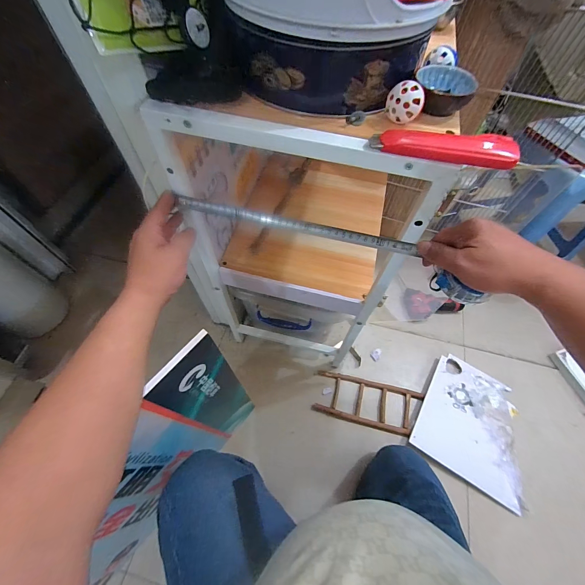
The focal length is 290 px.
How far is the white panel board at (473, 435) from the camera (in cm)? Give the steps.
Opposite edges: (408, 436), (523, 512)
True span ≈ 39.5 cm
Span in the image = sqrt((523 - 408)^2 + (512 - 436)^2) = 138 px
Distance = focal length * true span / span in the image = 290 * 39.5 / 138 = 83.0 cm
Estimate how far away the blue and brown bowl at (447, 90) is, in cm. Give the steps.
Opposite edges: (417, 81), (477, 81)
True span ≈ 6.8 cm
Span in the image = 477 - 417 = 60 px
Distance = focal length * true span / span in the image = 290 * 6.8 / 60 = 32.9 cm
